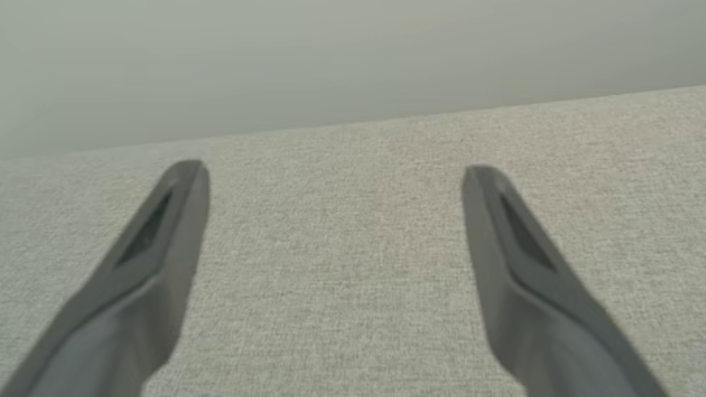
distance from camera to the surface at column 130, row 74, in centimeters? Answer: The z-distance from the camera to the surface at column 130, row 74 is 72.7 cm.
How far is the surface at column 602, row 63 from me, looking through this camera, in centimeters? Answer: The surface at column 602, row 63 sits 61.3 cm from the camera.
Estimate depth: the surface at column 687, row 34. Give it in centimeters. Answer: Looking through the camera, the surface at column 687, row 34 is about 58.2 cm away.
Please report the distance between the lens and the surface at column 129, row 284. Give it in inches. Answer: The camera sees the surface at column 129, row 284 at a depth of 3.2 in.
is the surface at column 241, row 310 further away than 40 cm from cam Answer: No
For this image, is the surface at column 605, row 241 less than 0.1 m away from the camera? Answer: No
